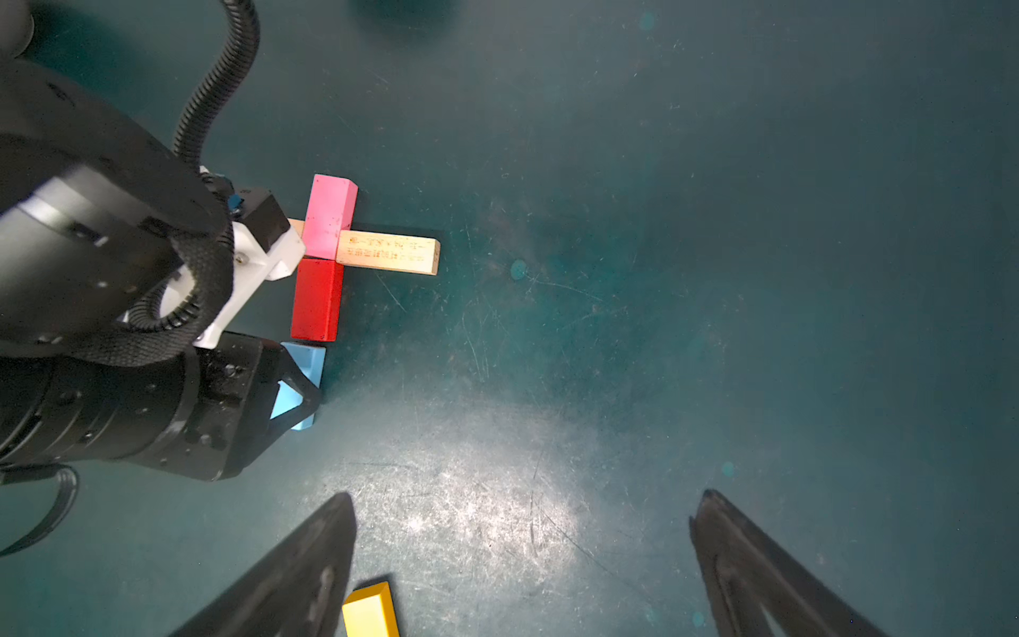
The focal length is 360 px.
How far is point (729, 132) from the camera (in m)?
0.292
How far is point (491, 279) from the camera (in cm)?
28.9
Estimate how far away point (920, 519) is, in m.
0.265
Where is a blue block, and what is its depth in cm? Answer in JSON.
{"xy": [309, 356], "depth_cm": 27.6}
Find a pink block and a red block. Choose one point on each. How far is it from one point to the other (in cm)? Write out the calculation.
Pink block: at (334, 193), depth ≈ 28.4 cm
Red block: at (320, 273), depth ≈ 28.0 cm
Offset across the image ≈ 6.0 cm
Depth offset = 28.4 - 28.0 = 0.4 cm
Distance = √(offset across the image² + depth offset²) = √(6.0² + 0.4²) = 6.0 cm
